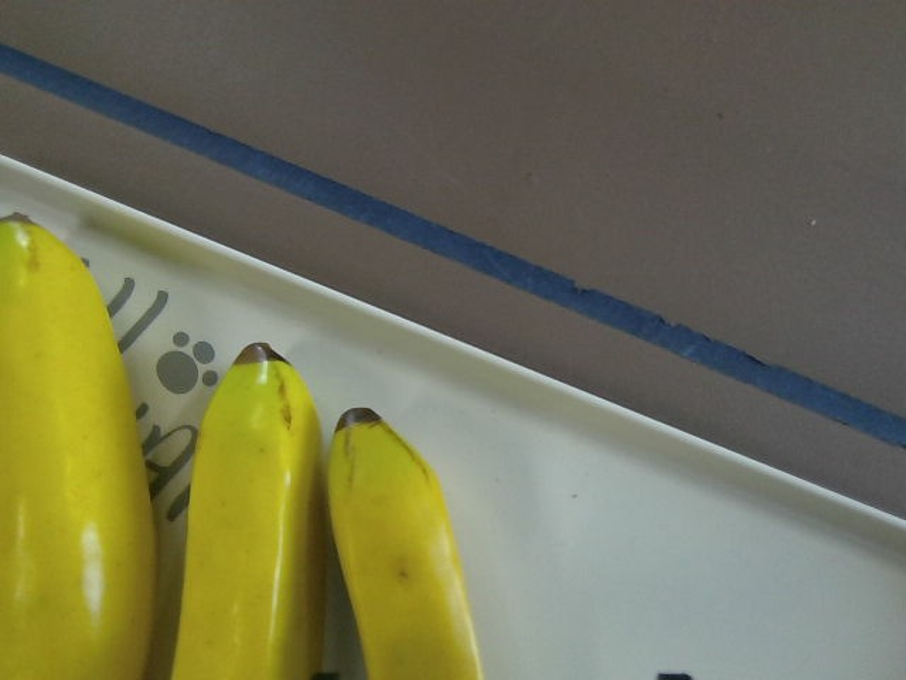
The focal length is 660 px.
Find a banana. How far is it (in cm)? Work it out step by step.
Location: (401, 567)
Endpoints: (340, 561), (452, 535)
Size in pixels = sqrt((452 - 340)^2 + (561 - 535)^2) = 115 px
Real size ≈ 3.0 cm
Depth = focal length * real size / size in pixels = 660 * 3.0 / 115 = 17.2 cm
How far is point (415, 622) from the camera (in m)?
0.17
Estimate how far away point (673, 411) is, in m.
0.21
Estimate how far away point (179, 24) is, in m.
0.23
